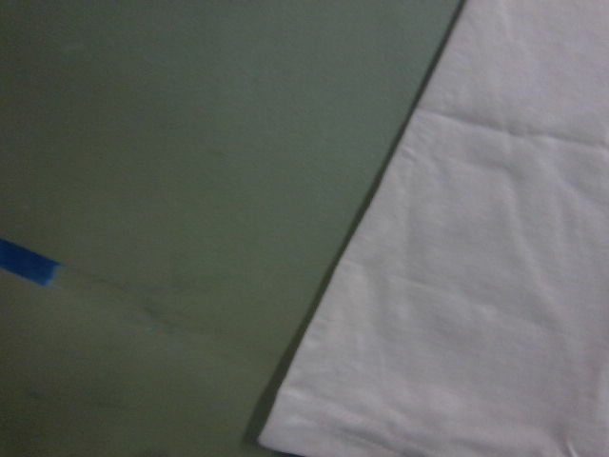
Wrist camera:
[request] Are the camera and pixel 323,305 separated by more than 26 centimeters? True or false?
[reply] false
[request] Give me the depth of pixel 481,307.
[reply] 16.4 centimeters
[request] Determine the distance from pixel 481,307 to pixel 194,91.
[reply] 13.1 centimeters
[request] Depth estimate for pixel 194,91, please.
[reply] 15.9 centimeters
[request] What is the distance between the camera and pixel 121,234?
[reply] 16.2 centimeters
